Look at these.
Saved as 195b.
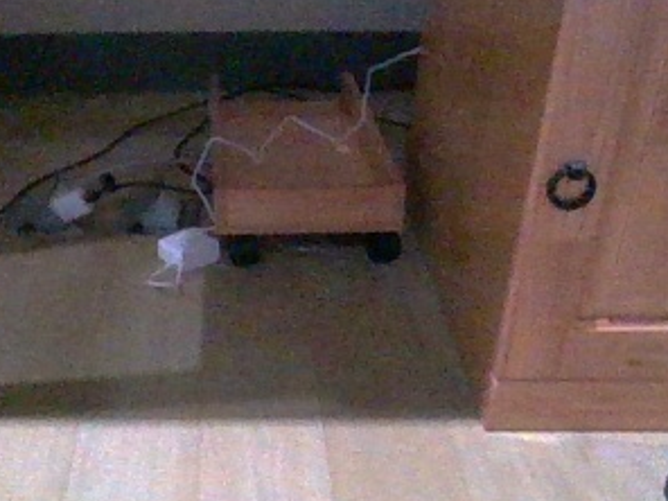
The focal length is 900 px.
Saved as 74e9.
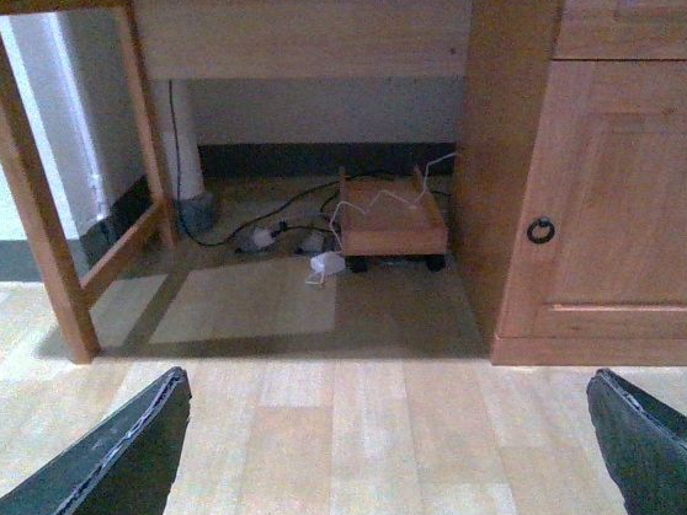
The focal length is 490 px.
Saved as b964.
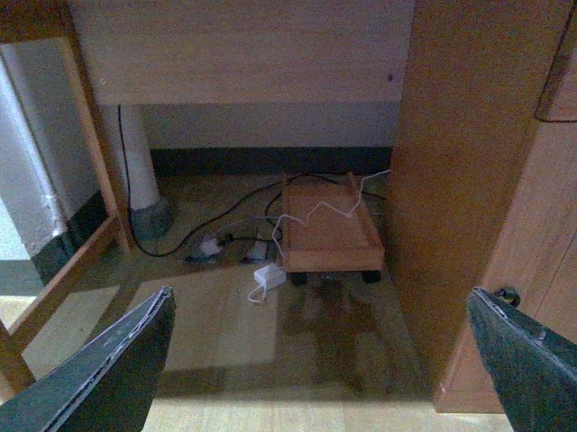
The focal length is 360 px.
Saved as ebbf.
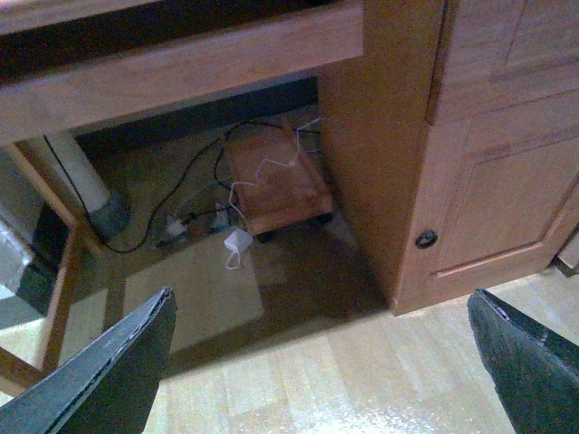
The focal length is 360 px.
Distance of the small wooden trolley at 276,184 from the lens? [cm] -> 100.3 cm
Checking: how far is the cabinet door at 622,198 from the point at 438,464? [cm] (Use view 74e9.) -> 50.2 cm
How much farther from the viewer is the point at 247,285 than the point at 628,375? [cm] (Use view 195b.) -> 24.7 cm
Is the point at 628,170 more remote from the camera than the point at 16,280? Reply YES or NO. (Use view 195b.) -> NO
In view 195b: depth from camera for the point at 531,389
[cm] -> 93.1 cm
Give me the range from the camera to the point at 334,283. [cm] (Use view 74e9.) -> 116.4 cm
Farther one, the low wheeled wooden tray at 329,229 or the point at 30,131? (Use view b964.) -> the low wheeled wooden tray at 329,229
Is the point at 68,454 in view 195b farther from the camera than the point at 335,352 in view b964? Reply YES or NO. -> YES
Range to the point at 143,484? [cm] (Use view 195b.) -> 85.1 cm
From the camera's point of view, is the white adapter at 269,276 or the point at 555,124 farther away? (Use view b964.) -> the white adapter at 269,276
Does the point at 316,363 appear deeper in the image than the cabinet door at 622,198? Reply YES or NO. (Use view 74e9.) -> YES
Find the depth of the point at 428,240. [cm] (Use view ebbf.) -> 63.3 cm
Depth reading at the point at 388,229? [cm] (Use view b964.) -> 87.5 cm
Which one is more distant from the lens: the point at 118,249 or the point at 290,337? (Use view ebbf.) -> the point at 118,249
